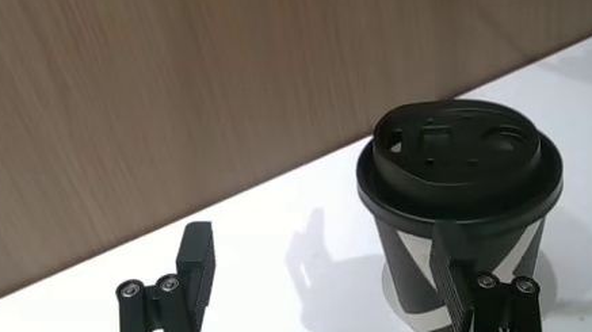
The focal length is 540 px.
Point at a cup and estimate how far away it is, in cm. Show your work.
Location: (469, 163)
Edge pixels: (357, 187), (538, 249)
Size in the image = √((538 - 357)² + (249 - 187)²) = 191 px
Actual size ≈ 8.3 cm
Distance = focal length · actual size / size in the image = 540 · 8.3 / 191 = 23.5 cm
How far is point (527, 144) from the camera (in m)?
0.23
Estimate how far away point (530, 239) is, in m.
0.23
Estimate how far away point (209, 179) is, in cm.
40.8
